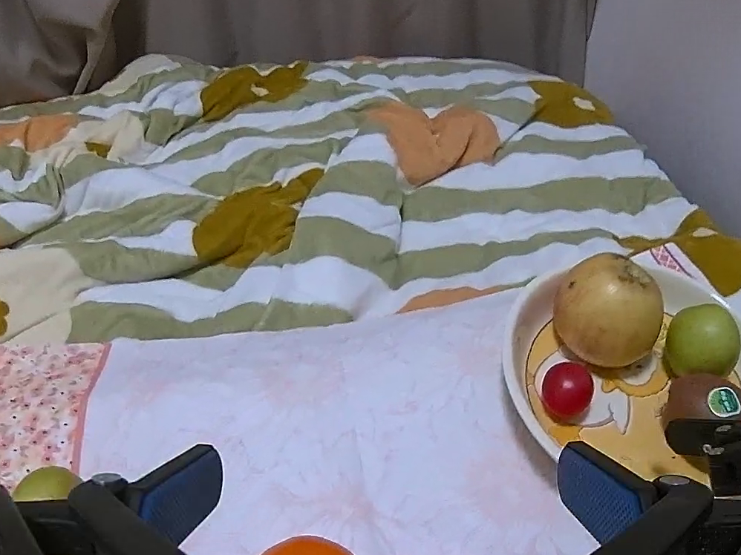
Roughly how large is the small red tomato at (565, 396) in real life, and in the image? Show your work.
Actual span ≈ 3.3 cm
Opposite edges: (562, 418), (572, 362)
Span in the image = √((572 - 562)² + (418 - 362)²) = 57 px
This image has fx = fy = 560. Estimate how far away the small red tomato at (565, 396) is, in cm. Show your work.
Distance from the camera = focal length × actual span / span in the image = 560 × 3.3 / 57 = 32.4 cm
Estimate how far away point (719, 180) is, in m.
0.901
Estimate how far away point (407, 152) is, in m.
0.817
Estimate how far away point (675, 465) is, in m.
0.293
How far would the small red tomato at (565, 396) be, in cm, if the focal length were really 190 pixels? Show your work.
Distance from the camera = focal length × actual span / span in the image = 190 × 3.3 / 57 = 11.0 cm
